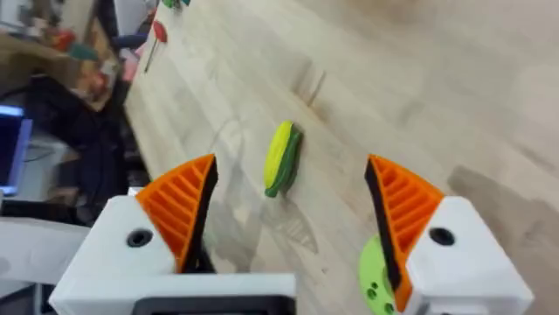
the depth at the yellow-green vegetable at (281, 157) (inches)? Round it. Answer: 15
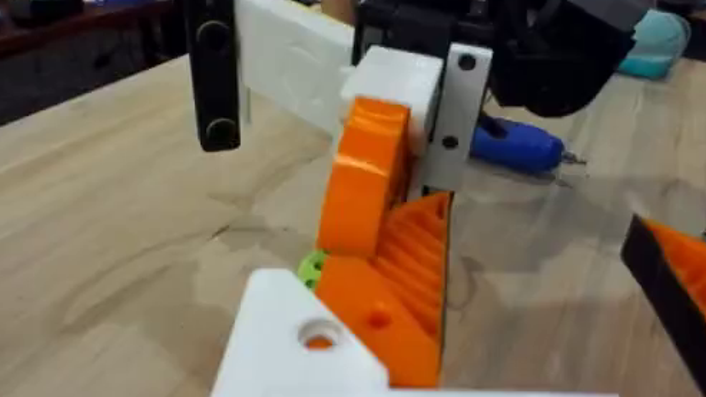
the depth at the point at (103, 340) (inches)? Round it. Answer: 14
